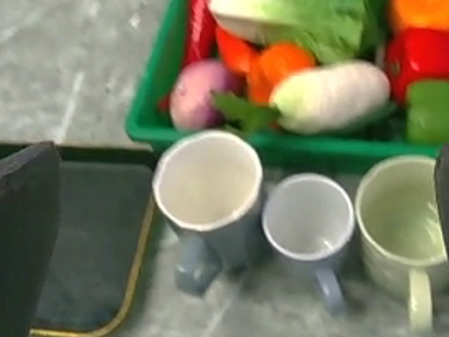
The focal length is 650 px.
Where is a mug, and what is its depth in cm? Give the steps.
Location: (208, 174)
Edges: (195, 135), (229, 267)
Size in the image = √((229 − 195)² + (267 − 135)²) = 136 px
Real size ≈ 11.0 cm
Depth = focal length × real size ÷ size in the image = 650 × 11.0 ÷ 136 = 52.6 cm
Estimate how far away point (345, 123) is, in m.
0.556
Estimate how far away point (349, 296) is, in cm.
53.5
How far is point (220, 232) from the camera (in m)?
0.471
